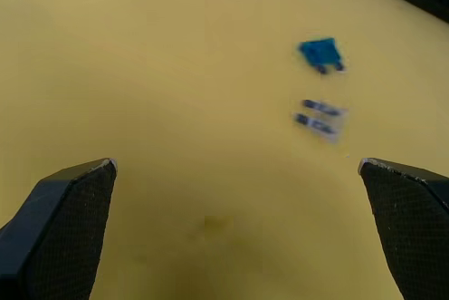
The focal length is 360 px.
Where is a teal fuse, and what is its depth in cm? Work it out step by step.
Position in the image: (320, 53)
Endpoints: (305, 59), (340, 53)
Apparent size = √((340 - 305)² + (59 - 53)²) = 36 px
True size ≈ 1.7 cm
Distance from the camera = focal length × true size / apparent size = 360 × 1.7 / 36 = 17.0 cm
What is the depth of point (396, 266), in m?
0.085
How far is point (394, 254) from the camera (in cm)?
8.7
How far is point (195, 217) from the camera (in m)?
0.113
